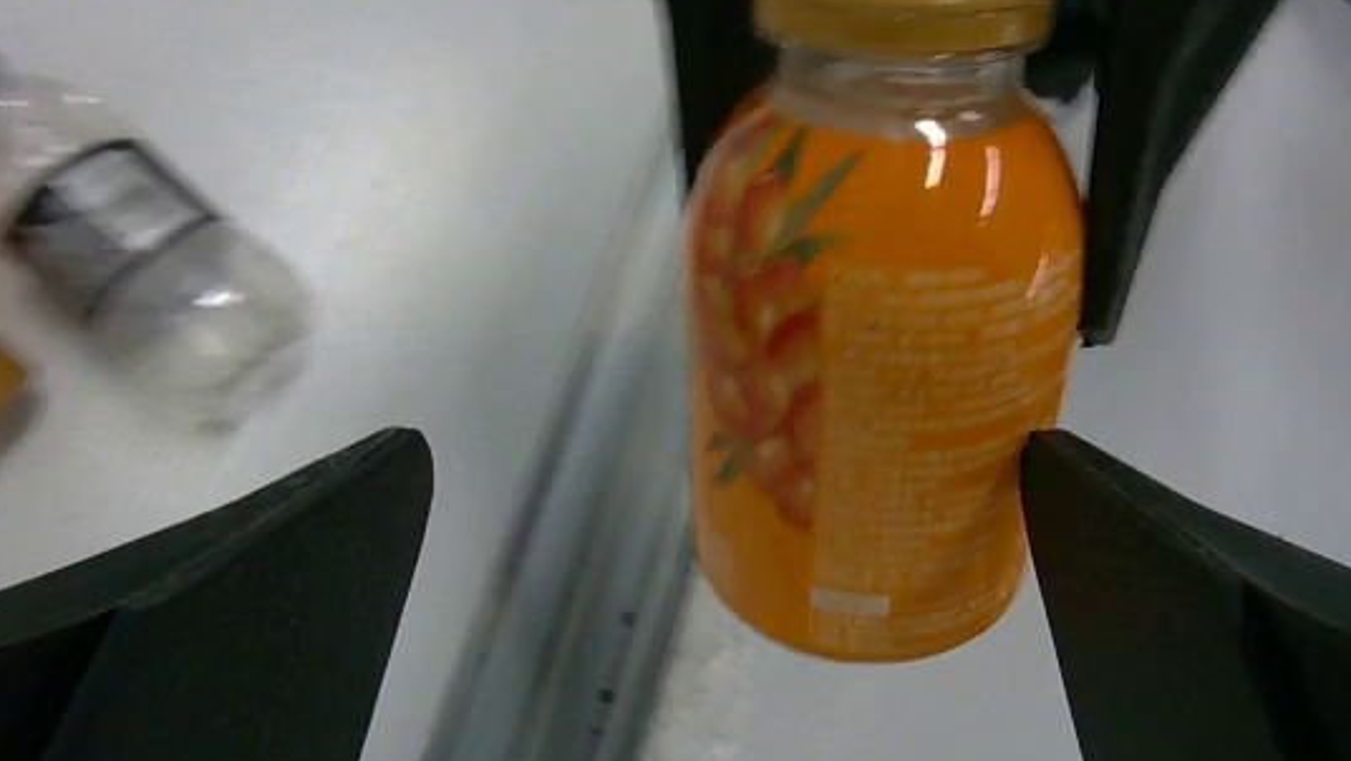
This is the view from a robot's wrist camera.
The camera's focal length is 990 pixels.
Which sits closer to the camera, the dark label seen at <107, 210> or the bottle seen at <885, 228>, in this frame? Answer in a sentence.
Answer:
Weighing the dark label seen at <107, 210> against the bottle seen at <885, 228> for camera distance, the nearer is the bottle.
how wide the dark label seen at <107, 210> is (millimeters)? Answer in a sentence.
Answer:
The span of the dark label seen at <107, 210> from edge to edge is 53 millimeters.
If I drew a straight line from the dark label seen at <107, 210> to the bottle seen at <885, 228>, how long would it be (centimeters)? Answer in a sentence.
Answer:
Taking depth into account, the dark label seen at <107, 210> and the bottle seen at <885, 228> are 28.9 centimeters apart.
